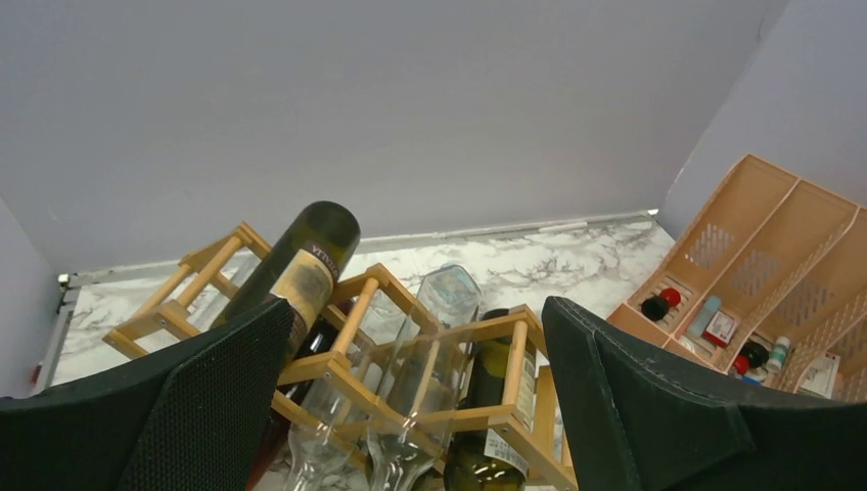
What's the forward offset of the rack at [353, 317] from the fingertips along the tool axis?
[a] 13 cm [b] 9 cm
[a]
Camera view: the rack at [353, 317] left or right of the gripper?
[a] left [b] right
[a]
